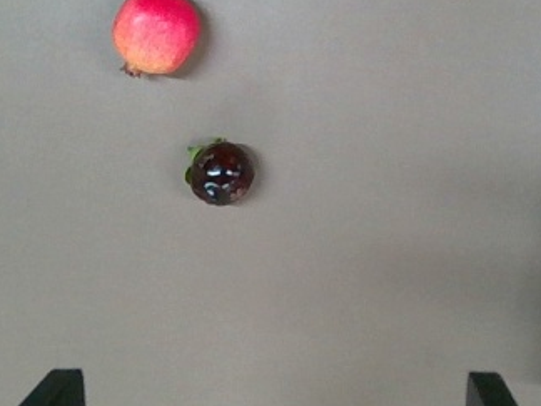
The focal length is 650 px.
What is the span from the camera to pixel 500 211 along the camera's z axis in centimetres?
62.3

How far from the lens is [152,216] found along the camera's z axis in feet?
2.18

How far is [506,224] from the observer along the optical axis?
0.62 meters

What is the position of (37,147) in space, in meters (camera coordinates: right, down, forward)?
(-0.233, -0.056, 0.664)

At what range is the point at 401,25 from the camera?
59.6 centimetres

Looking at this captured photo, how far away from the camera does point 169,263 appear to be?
67.4 centimetres

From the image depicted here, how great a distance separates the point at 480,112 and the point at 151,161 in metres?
0.33

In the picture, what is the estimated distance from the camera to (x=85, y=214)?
673 mm

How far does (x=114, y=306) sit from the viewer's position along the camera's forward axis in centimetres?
69.1

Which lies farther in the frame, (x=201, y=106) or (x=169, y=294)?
(x=169, y=294)

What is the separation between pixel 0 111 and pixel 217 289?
0.924ft

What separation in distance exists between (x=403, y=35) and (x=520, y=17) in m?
0.11

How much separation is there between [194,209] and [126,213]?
7.0cm

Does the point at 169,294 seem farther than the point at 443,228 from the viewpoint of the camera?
Yes

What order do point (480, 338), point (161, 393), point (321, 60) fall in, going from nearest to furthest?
1. point (321, 60)
2. point (480, 338)
3. point (161, 393)

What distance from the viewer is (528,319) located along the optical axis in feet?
2.11

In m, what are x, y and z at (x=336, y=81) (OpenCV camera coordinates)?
(0.064, -0.118, 0.614)

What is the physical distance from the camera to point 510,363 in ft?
2.15

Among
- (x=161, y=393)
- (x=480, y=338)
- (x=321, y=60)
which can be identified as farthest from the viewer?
(x=161, y=393)

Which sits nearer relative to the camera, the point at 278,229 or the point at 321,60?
the point at 321,60

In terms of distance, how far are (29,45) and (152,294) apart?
27.7 centimetres

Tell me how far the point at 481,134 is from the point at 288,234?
0.21 meters

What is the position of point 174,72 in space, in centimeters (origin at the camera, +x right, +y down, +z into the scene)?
(-9.3, -12.7, 63.1)
